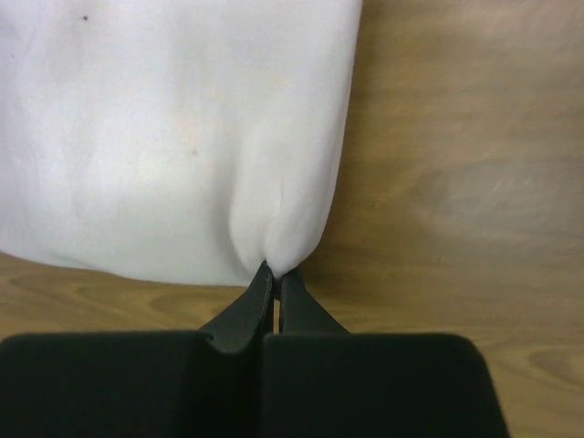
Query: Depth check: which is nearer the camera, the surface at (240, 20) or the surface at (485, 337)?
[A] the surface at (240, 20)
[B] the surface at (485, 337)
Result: [A] the surface at (240, 20)
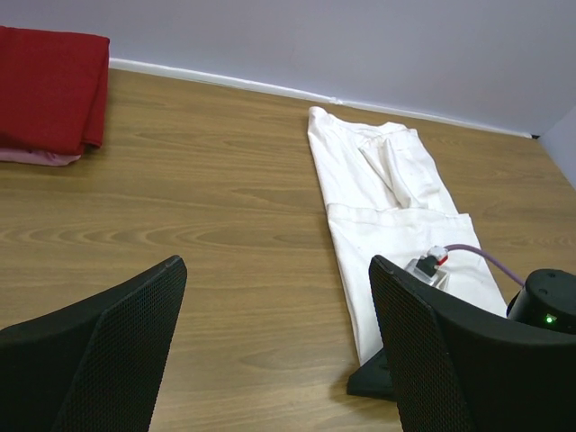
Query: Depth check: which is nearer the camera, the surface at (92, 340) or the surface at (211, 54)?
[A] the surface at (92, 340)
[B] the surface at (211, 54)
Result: [A] the surface at (92, 340)
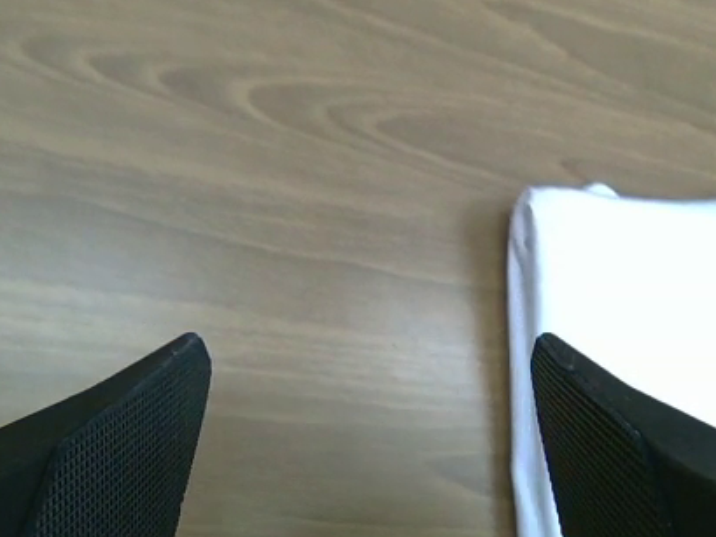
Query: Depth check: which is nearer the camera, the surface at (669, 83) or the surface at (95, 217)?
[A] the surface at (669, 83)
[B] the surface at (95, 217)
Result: [B] the surface at (95, 217)
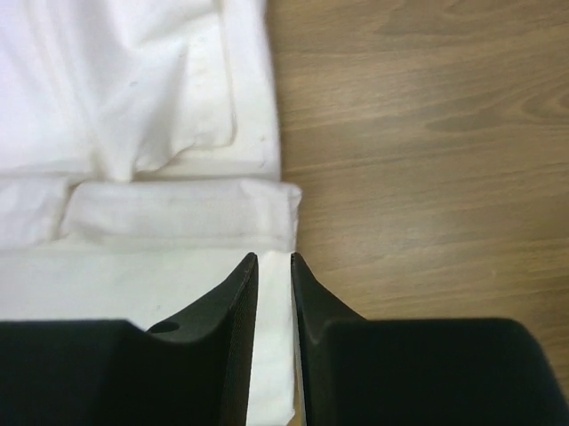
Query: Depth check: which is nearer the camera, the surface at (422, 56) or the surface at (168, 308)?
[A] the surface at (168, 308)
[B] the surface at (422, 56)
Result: [B] the surface at (422, 56)
